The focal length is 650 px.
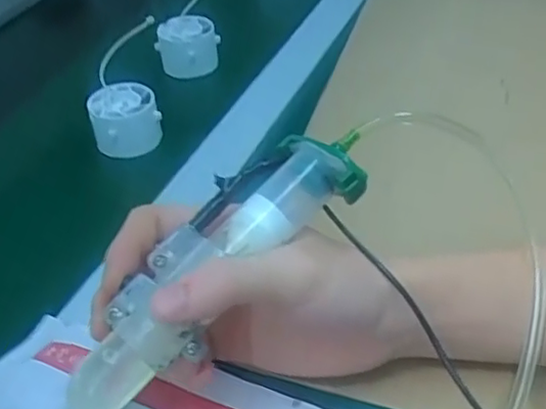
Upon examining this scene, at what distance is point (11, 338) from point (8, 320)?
4.4 centimetres

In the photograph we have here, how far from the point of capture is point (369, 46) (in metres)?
0.789

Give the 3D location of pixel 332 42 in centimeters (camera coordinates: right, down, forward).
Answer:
(6.9, -18.8, 76.3)

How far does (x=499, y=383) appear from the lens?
1.073 ft

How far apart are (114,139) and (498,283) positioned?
0.971ft

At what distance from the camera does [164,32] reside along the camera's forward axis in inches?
22.87

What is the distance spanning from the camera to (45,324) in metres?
0.359

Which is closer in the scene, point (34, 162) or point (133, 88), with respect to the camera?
point (133, 88)

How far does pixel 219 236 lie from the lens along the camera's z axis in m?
0.285

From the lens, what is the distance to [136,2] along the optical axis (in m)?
1.521

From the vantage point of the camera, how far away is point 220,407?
322 mm

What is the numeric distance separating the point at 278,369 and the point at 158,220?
97 millimetres

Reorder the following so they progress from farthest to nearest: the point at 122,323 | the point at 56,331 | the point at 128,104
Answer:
1. the point at 128,104
2. the point at 56,331
3. the point at 122,323

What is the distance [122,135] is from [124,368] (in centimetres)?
25.9

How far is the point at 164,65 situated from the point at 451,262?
0.362 meters

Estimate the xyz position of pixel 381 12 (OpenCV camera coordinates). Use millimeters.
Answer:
(126, -222, 762)

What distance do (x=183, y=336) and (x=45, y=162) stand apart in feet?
4.568

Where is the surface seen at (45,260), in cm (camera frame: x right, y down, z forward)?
(-54.2, 13.3, 154.3)

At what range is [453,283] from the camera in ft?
1.018

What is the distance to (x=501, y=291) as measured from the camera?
31.2 centimetres

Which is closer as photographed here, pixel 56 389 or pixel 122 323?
pixel 122 323

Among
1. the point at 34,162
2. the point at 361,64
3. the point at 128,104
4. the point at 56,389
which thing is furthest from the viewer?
the point at 34,162

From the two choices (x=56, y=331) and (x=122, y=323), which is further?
(x=56, y=331)
